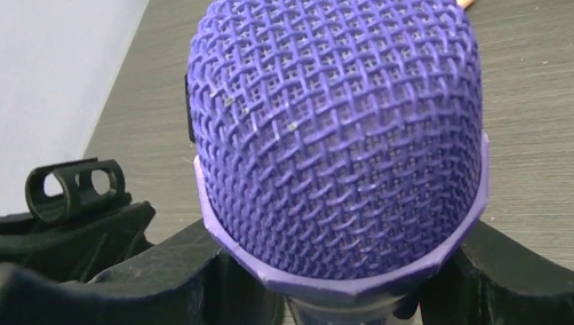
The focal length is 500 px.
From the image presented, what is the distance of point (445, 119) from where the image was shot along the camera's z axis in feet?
0.22

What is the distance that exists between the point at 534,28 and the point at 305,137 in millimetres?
441

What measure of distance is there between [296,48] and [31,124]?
87.4cm

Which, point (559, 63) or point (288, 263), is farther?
point (559, 63)

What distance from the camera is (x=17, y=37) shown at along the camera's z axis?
2.712ft

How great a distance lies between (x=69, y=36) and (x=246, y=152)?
0.92m

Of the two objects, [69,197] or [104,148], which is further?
[104,148]

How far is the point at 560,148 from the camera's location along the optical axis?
1.222ft

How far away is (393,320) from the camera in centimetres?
10.7

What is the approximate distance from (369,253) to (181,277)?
28 millimetres

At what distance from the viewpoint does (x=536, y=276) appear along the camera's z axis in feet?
0.23

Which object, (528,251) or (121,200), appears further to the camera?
(121,200)

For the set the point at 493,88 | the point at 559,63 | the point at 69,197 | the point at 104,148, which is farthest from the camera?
the point at 104,148

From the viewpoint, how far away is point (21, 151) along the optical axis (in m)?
0.83

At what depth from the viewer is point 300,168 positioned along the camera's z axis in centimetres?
7.0

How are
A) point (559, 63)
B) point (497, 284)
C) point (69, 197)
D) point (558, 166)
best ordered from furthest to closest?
point (559, 63)
point (558, 166)
point (69, 197)
point (497, 284)

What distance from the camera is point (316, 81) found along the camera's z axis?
6.7cm

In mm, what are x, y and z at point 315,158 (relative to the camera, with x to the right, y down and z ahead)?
(4, -1, 69)

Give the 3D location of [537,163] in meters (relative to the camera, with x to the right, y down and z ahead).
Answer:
(0.205, 0.001, 0.379)

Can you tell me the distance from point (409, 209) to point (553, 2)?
446 mm

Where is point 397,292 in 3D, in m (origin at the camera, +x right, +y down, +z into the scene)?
(0.020, 0.024, 0.090)

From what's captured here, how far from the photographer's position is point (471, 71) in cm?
7.0

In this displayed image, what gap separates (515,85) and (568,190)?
4.35 inches
